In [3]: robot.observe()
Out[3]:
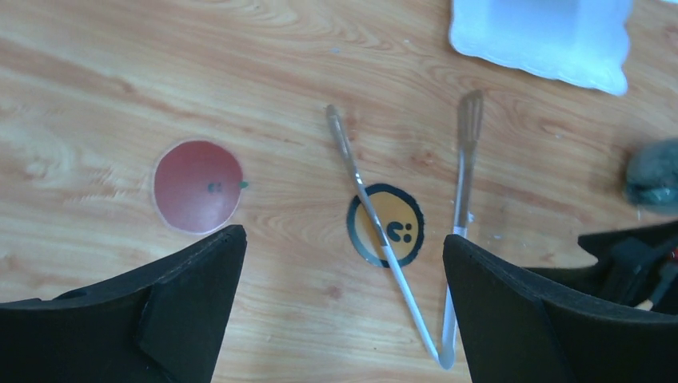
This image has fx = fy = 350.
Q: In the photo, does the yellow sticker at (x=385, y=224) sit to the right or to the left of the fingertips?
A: right
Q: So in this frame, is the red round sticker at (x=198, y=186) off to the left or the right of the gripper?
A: left
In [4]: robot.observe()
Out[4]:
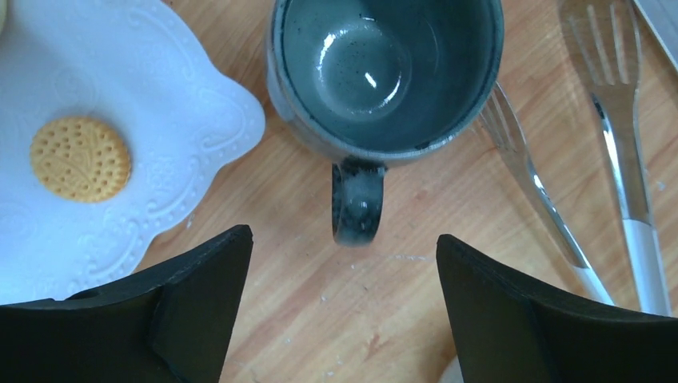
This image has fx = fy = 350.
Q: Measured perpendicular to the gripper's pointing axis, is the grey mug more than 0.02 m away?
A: yes
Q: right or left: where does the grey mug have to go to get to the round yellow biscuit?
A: left
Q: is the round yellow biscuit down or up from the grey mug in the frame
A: down
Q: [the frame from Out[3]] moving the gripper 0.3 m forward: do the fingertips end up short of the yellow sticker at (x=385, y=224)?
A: no
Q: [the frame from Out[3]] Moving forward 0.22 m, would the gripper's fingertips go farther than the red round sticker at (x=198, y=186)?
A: yes
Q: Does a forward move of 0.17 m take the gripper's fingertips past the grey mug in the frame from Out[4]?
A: yes
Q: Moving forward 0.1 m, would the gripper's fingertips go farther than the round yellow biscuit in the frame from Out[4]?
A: yes
